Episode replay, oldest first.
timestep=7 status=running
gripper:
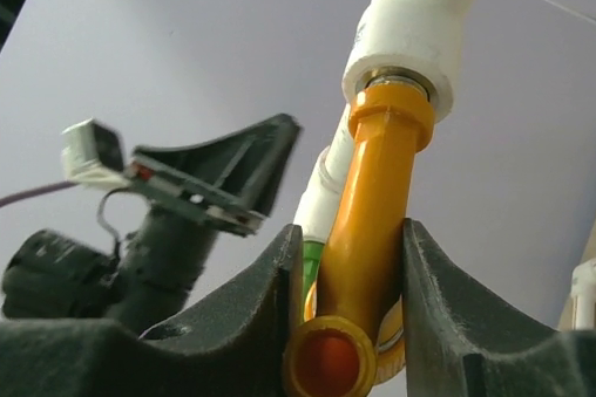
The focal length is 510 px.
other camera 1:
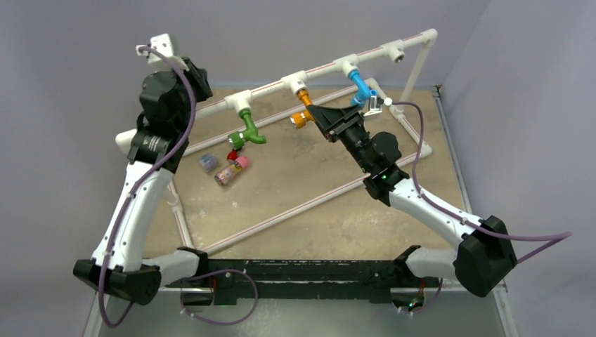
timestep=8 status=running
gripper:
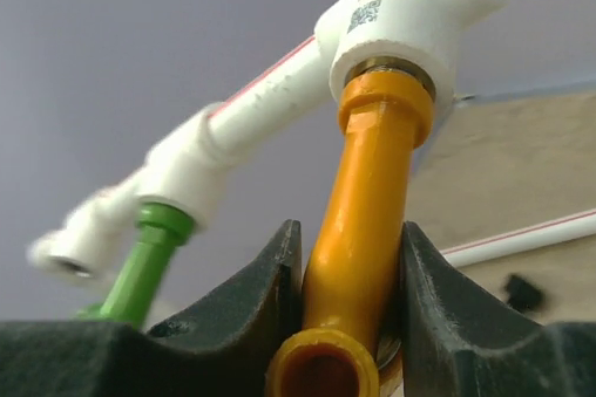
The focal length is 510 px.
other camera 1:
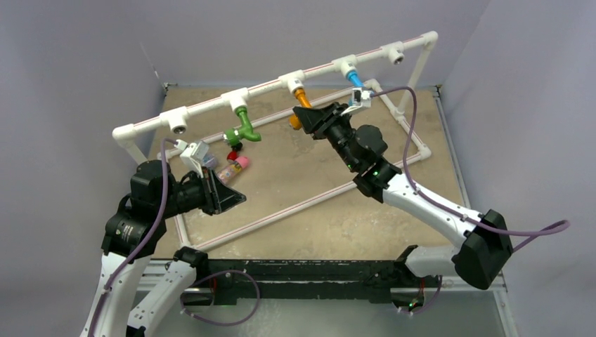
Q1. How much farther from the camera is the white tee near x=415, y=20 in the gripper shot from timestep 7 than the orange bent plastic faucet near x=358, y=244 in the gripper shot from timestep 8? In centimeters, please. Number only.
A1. 6.2

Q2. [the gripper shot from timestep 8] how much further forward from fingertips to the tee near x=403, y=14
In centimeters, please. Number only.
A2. 4.3

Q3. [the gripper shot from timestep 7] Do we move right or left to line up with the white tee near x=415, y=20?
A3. right

